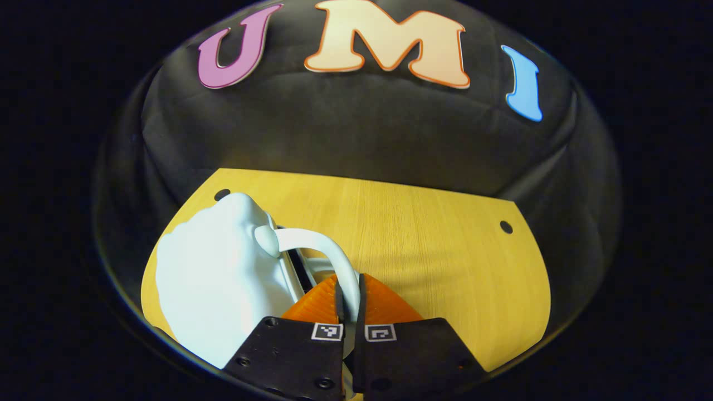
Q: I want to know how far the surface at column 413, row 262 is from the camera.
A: 31.9 centimetres
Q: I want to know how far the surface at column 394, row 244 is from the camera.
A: 34.9 centimetres
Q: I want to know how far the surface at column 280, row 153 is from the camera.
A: 45.1 centimetres
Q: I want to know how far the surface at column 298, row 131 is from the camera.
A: 39.3 centimetres
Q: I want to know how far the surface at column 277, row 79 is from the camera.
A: 27.9 centimetres
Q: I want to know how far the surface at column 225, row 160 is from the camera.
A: 48.2 centimetres
